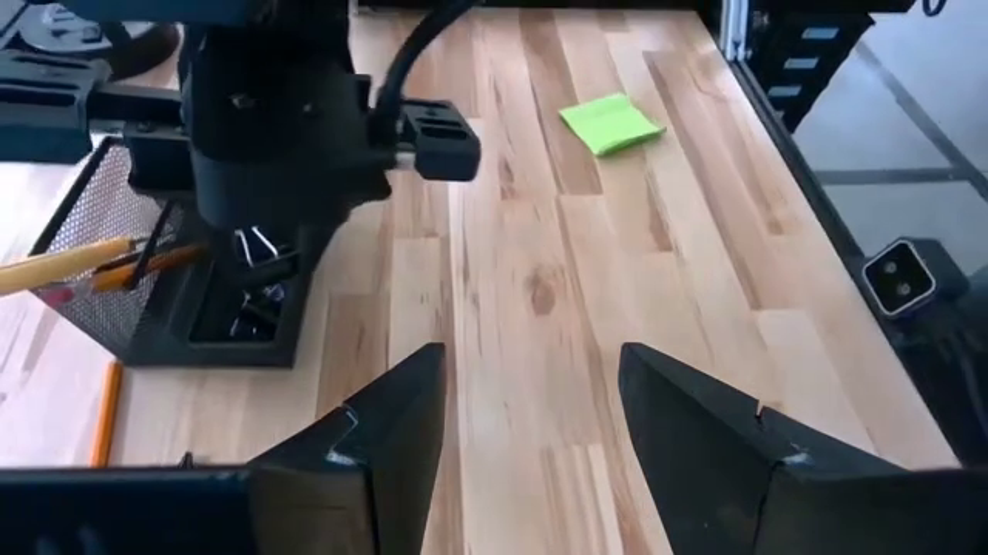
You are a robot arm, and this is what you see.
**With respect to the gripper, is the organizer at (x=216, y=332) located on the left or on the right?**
left

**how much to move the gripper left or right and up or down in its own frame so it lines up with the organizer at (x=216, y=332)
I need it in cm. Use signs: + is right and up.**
(-19.4, -8.7)

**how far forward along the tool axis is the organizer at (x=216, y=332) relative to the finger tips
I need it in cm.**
19.7

